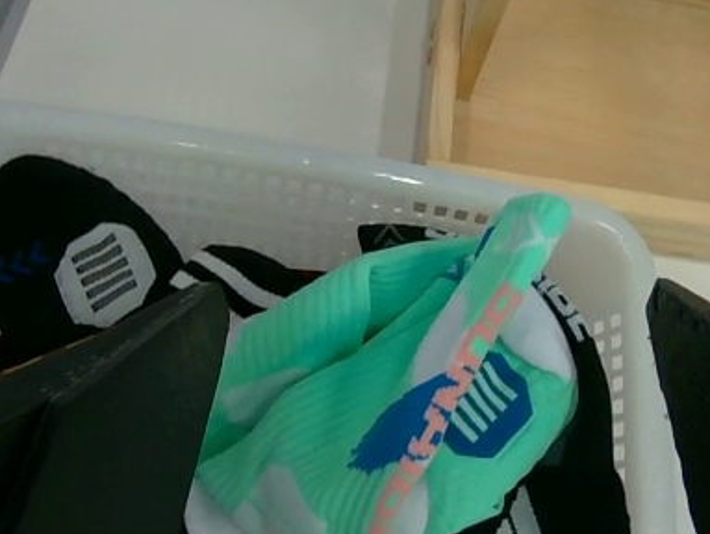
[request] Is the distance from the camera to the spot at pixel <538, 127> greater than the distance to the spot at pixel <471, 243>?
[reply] Yes
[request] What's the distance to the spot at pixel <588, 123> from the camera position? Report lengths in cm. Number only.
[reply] 48.5
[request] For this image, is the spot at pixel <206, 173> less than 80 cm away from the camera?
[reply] Yes
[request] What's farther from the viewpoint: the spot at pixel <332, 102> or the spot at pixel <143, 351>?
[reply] spot at pixel <332, 102>
